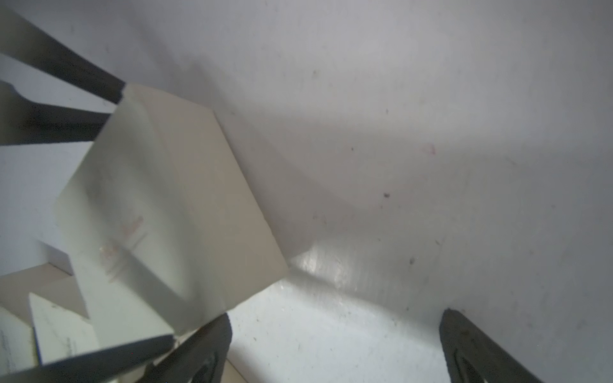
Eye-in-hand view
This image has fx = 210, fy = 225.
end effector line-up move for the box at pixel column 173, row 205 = 5.9 centimetres left / 4.7 centimetres up
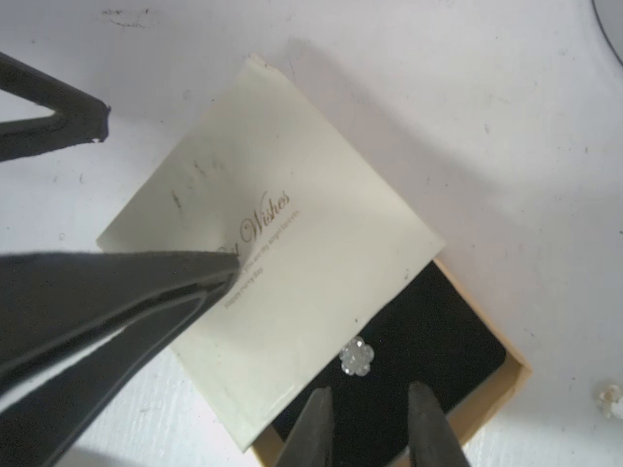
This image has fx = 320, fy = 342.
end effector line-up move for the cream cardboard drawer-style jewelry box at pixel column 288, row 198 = 2.1 centimetres left / 4.2 centimetres up
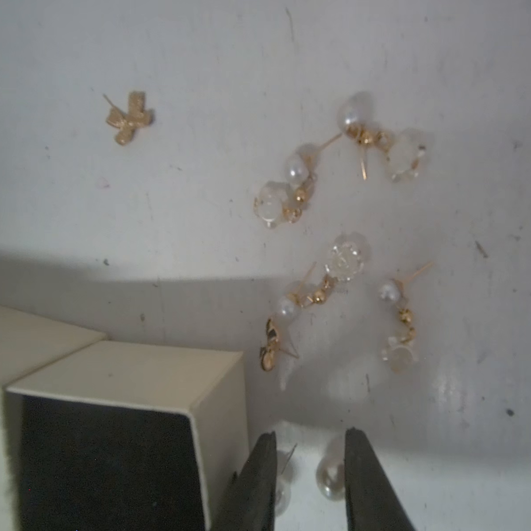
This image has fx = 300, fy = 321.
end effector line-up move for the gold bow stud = 5.5 centimetres left / 8.7 centimetres up
